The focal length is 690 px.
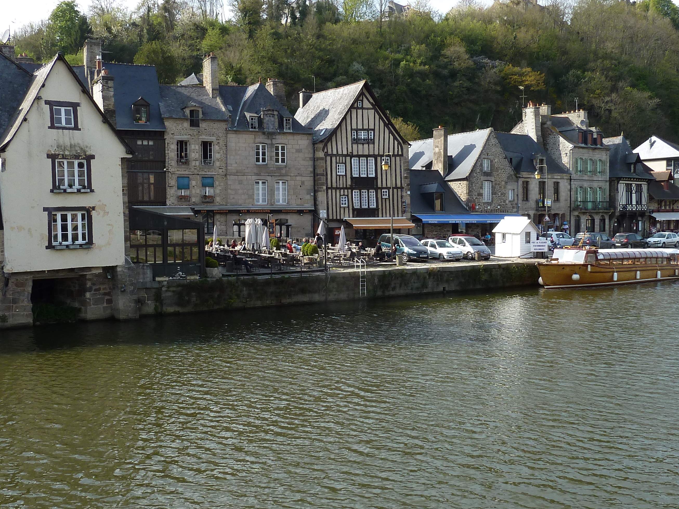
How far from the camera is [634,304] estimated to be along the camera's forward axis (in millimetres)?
28341

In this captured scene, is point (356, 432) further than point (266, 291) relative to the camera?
No

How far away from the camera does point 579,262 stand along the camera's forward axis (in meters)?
32.9

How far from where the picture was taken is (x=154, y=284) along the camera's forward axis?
24295mm

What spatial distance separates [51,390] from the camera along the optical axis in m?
15.3

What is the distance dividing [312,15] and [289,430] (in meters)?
54.3

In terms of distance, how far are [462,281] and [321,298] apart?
23.7 feet

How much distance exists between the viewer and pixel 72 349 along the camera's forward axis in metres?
19.4

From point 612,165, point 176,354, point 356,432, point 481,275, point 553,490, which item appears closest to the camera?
point 553,490

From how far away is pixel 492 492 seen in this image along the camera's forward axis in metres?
10.2

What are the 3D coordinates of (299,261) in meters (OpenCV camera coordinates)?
(-1.69, 0.29, 29.39)

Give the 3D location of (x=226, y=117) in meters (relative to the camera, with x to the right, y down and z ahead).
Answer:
(-5.69, -6.85, 34.67)

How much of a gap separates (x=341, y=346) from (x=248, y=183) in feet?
58.0

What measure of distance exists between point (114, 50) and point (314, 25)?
1690 cm

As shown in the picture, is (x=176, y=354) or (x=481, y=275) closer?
(x=176, y=354)

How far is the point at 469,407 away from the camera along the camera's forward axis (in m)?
14.3

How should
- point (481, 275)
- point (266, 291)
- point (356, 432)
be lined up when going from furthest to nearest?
point (481, 275) → point (266, 291) → point (356, 432)

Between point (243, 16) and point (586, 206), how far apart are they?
31752mm

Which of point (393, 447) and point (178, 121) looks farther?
point (178, 121)

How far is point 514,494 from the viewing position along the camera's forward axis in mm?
10197

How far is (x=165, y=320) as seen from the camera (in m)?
23.7

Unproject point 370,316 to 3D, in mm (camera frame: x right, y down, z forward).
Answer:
(1086, 2220, 24866)

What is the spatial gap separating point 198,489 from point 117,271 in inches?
574
